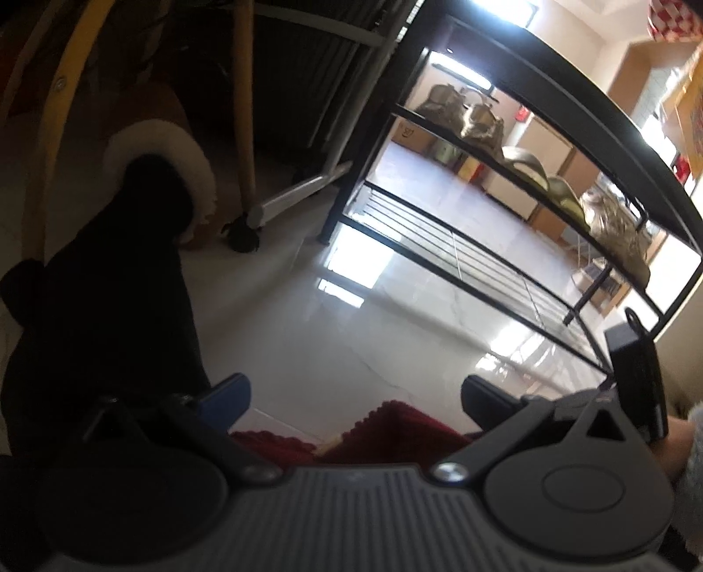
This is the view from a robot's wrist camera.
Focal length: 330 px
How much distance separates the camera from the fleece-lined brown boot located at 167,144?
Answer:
Around 28.3 cm
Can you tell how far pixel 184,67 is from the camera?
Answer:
Around 54.2 cm
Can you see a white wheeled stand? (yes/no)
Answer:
Yes
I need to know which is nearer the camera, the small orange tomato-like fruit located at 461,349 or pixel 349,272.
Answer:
I can't see the small orange tomato-like fruit here.
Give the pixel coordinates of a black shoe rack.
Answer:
571,87
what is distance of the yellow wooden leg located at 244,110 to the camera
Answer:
Around 37.2 cm
